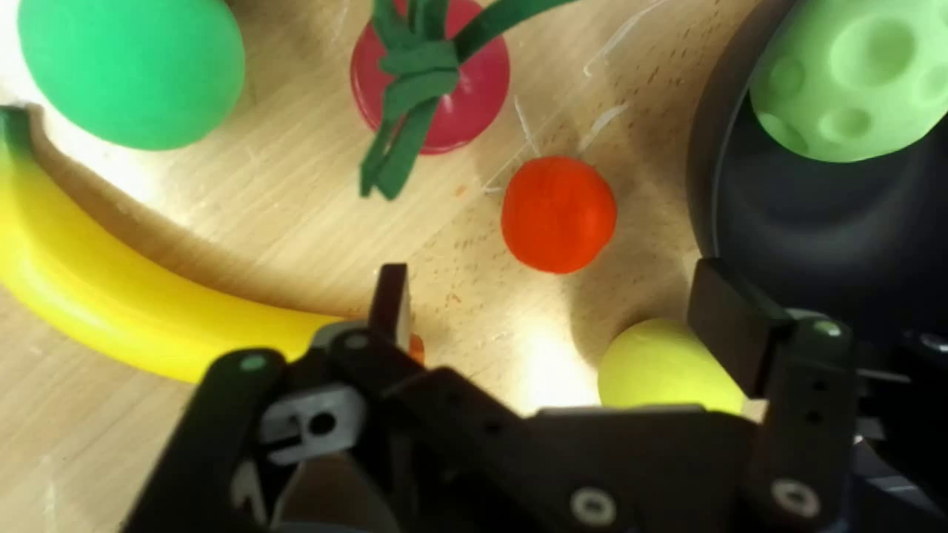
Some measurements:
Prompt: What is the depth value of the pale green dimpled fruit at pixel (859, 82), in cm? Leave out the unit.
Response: 17

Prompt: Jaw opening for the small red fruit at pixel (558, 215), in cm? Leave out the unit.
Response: 4

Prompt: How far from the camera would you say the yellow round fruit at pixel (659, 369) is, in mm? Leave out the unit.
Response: 219

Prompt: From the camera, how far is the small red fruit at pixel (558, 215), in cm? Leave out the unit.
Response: 18

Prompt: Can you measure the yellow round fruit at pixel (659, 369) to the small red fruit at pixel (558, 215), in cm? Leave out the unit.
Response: 9

